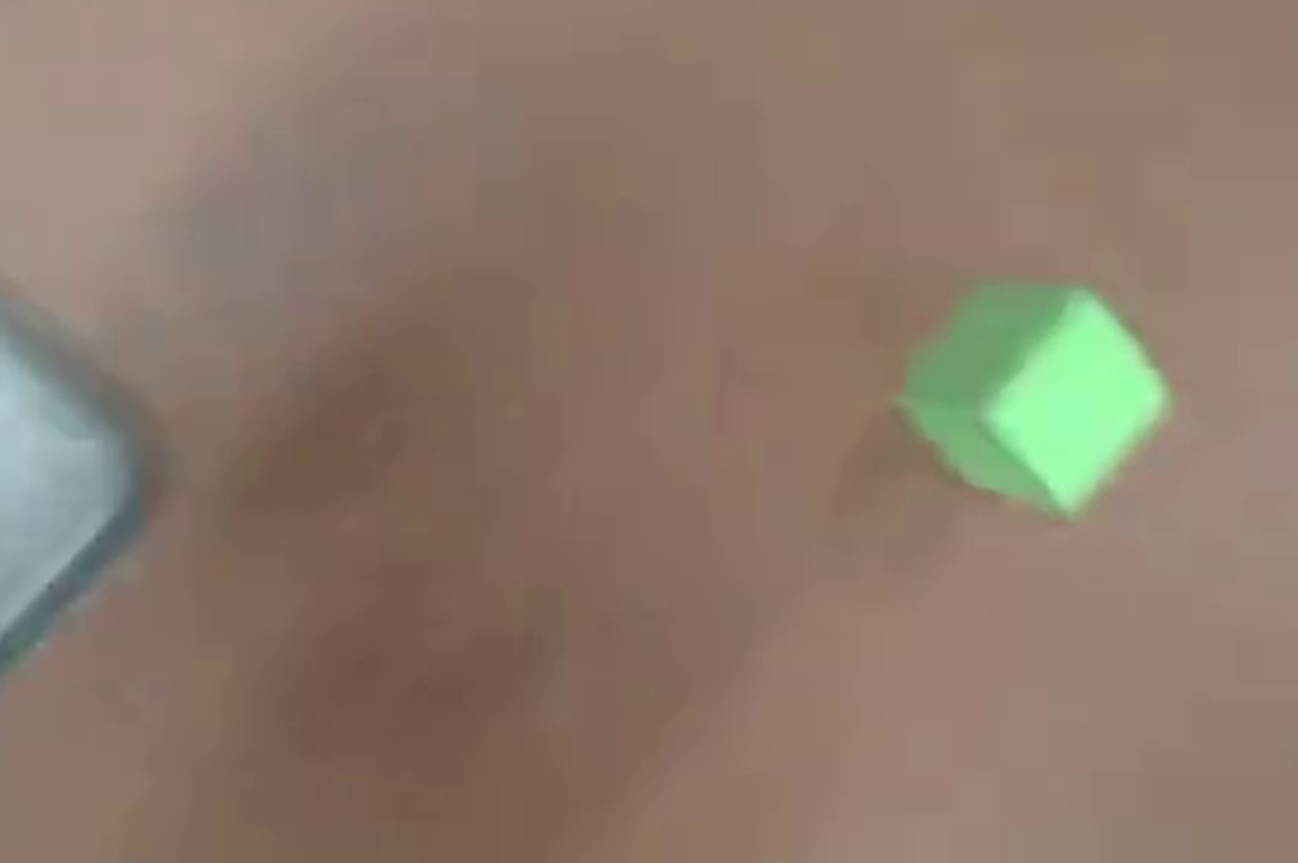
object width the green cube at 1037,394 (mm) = 84
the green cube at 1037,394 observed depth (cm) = 41.6
